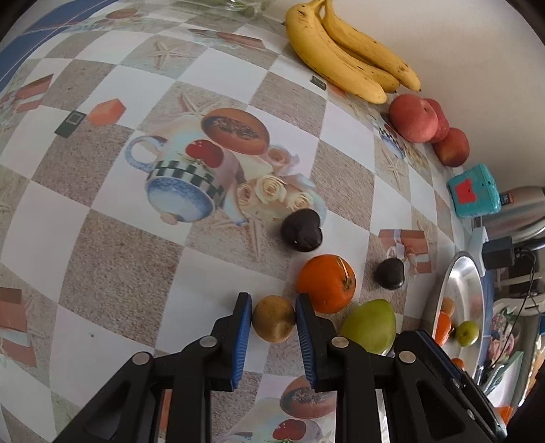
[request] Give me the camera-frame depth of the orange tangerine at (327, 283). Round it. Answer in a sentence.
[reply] Looking through the camera, the orange tangerine at (327, 283) is about 0.12 metres away.
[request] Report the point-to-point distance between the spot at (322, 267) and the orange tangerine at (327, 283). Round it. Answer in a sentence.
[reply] The distance from the spot at (322, 267) to the orange tangerine at (327, 283) is 0.01 metres.
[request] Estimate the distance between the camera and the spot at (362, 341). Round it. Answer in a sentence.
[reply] Measured from the camera, the spot at (362, 341) is 0.12 metres away.
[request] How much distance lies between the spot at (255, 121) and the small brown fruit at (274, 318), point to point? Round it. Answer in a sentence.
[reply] From the spot at (255, 121) to the small brown fruit at (274, 318) it is 0.14 metres.
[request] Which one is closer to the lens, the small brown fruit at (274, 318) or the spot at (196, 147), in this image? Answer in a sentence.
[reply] Of the small brown fruit at (274, 318) and the spot at (196, 147), the one in front from the camera's view is the small brown fruit at (274, 318).
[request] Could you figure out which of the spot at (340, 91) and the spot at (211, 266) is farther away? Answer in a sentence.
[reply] As for the spot at (340, 91) and the spot at (211, 266), the farther away is the spot at (340, 91).
